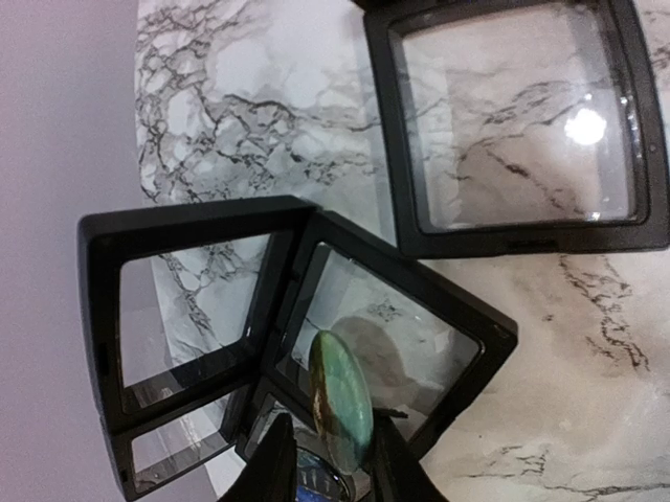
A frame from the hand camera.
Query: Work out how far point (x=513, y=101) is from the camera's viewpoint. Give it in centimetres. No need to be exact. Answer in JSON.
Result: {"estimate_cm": 8}
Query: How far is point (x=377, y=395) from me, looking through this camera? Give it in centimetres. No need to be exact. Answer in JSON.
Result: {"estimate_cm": 11}
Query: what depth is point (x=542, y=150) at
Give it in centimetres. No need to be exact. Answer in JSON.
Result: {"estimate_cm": 7}
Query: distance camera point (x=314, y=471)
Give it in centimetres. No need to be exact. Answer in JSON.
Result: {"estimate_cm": 13}
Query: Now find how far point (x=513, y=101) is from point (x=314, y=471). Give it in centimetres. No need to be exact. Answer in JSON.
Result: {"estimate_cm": 15}
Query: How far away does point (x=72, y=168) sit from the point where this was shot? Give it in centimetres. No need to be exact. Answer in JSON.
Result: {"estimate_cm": 17}
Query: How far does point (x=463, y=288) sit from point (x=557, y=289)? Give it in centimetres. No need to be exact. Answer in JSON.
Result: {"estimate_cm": 3}
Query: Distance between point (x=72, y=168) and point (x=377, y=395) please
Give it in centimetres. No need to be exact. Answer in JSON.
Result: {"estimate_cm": 20}
